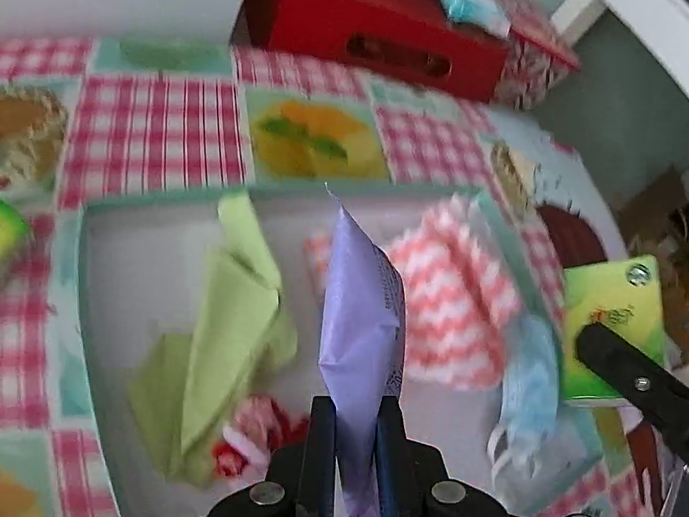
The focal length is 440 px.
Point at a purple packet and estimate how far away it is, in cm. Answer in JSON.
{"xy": [364, 305], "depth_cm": 12.0}
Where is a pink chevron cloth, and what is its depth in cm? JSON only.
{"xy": [463, 298], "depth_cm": 24.2}
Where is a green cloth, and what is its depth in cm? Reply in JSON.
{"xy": [191, 381], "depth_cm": 19.1}
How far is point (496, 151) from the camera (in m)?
0.422
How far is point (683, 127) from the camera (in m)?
1.062
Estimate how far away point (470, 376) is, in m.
0.226
